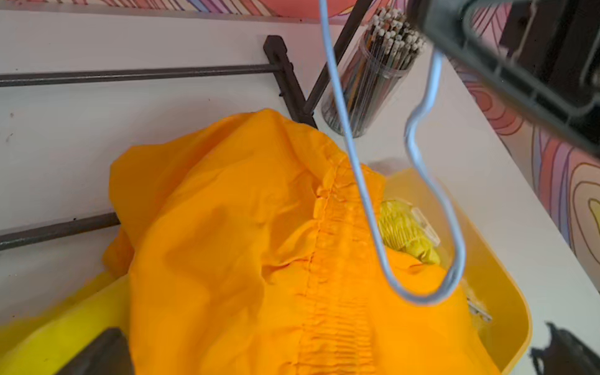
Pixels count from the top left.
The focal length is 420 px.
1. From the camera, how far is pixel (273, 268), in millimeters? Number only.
315
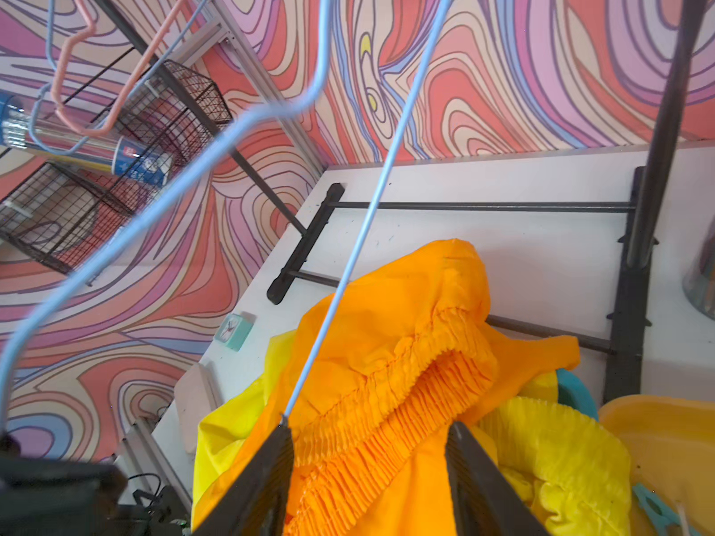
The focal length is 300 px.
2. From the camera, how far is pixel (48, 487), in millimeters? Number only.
107
